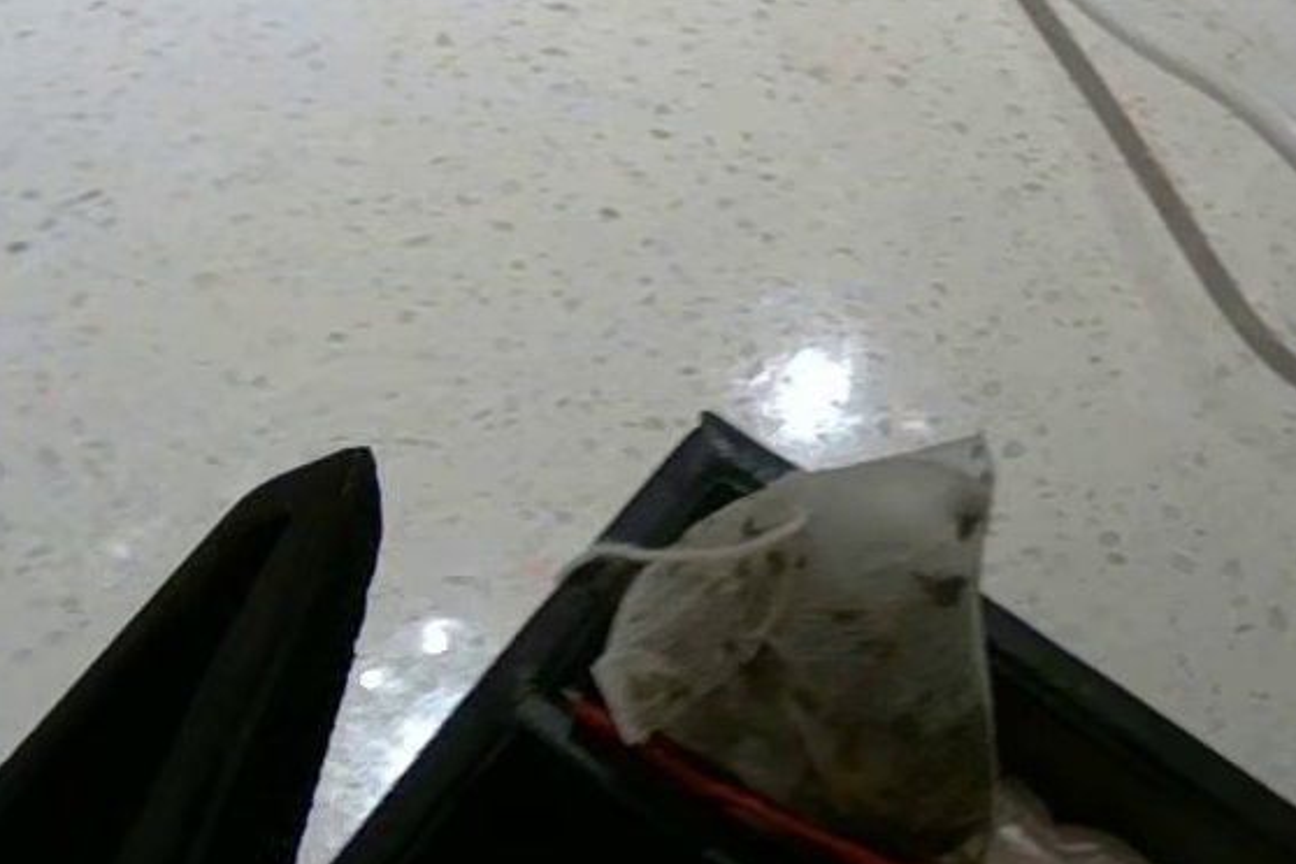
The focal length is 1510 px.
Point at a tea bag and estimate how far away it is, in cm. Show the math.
Position in the image: (790, 653)
Edges: (600, 655), (983, 649)
Size in pixels = √((983 - 600)² + (655 - 649)²) = 383 px
True size ≈ 3.9 cm
Distance = focal length · true size / size in pixels = 1510 · 3.9 / 383 = 15.4 cm
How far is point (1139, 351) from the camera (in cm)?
31.0
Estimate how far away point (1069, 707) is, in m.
0.165
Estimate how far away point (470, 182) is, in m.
0.308
